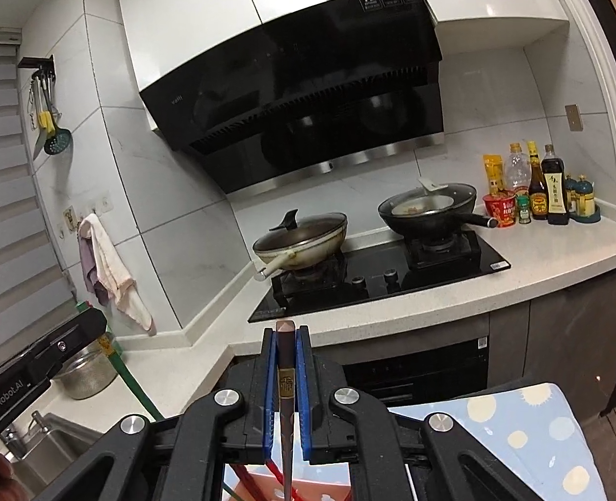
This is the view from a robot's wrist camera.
[request] Which is nearest the camera out of pixel [157, 84] and pixel [316, 417]? Return JSON.
[reply] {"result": "pixel [316, 417]"}
[request] Find which of pixel [329, 58] and pixel [354, 274] lies farther from the camera. Return JSON.
[reply] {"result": "pixel [354, 274]"}
[request] How do pixel [309, 108] and pixel [118, 391] compare, which is closer to the camera? Return JSON.
[reply] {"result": "pixel [118, 391]"}
[request] what depth is pixel [197, 62] at
I need it in millimeters. Return JSON.
[reply] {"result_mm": 719}
[request] What is the distance between pixel [354, 274] and pixel [157, 84], measured point to point? I need it in millimeters. Return JSON.
[reply] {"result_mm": 873}
